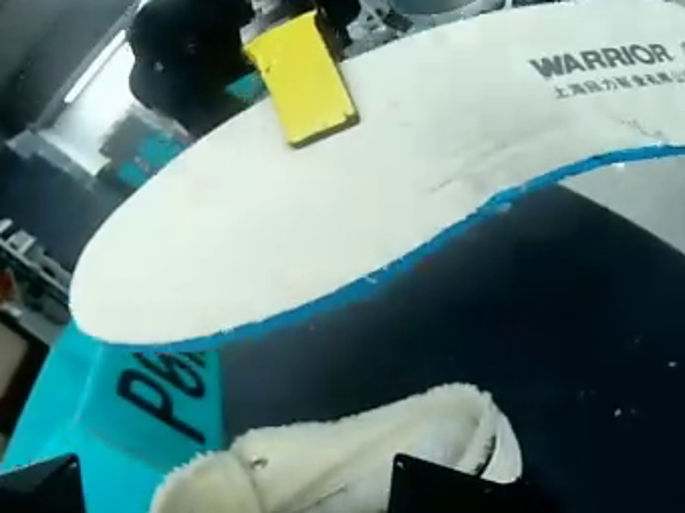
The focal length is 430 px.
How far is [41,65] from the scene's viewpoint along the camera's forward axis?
3.715 m

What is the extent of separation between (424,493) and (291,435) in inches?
5.70

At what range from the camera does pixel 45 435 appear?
0.460 metres

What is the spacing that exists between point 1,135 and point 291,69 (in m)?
5.568

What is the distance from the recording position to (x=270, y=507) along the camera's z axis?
20.9cm

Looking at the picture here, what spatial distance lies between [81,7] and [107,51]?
67.8 centimetres

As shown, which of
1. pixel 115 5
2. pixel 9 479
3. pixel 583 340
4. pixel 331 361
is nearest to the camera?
pixel 9 479

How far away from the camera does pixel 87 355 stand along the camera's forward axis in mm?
636

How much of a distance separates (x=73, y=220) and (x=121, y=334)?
1.720 m

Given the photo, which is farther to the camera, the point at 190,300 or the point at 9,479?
the point at 190,300

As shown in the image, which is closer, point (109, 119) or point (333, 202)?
point (333, 202)

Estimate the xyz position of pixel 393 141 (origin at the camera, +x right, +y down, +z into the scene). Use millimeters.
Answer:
(14, -28, 103)

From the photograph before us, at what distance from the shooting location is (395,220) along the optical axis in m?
0.088

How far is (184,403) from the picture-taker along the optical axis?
380 mm

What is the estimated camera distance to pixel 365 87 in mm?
119

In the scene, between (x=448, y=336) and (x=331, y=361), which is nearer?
(x=448, y=336)

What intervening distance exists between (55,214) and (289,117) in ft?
5.710

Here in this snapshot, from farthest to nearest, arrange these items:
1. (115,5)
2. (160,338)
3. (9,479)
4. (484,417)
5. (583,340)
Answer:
(115,5)
(583,340)
(484,417)
(160,338)
(9,479)

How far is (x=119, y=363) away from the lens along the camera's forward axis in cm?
34.0

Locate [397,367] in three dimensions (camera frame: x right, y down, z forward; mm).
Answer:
(44, 83, 319)

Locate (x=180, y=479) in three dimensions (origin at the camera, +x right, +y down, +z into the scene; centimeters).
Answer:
(-7.3, 10.5, 16.9)

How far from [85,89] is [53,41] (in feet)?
2.526

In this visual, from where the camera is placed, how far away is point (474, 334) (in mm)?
291
